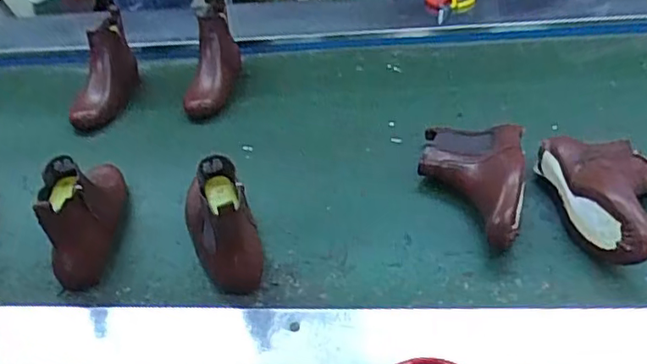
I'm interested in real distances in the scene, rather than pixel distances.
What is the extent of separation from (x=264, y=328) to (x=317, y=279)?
115 millimetres

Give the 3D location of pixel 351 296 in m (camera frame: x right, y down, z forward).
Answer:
(0.033, 0.133, 0.691)

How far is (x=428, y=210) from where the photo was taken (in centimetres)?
82.5

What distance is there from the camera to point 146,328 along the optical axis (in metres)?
0.659

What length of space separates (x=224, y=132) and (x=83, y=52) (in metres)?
0.460

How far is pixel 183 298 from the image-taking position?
0.730 m

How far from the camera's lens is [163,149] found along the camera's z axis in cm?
99.2

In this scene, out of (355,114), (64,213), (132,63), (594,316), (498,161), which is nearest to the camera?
(594,316)

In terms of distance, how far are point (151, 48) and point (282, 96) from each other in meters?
0.348

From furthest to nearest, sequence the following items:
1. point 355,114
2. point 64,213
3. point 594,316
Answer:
point 355,114 → point 64,213 → point 594,316

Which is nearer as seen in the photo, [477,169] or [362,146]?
[477,169]

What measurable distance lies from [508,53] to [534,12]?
5.16 inches

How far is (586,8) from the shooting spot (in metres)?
1.229

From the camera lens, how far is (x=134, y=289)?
753 millimetres

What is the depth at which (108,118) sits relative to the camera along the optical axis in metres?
1.061

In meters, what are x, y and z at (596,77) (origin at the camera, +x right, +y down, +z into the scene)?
(0.479, -0.183, 1.043)

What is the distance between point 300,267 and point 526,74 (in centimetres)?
59.5

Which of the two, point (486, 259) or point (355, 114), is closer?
point (486, 259)

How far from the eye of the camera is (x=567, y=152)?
30.97 inches

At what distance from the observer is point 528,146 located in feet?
2.983

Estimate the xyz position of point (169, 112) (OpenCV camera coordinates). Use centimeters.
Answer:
(-27.6, -12.6, 106.9)

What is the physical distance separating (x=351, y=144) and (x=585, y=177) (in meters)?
0.366

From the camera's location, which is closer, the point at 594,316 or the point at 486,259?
the point at 594,316
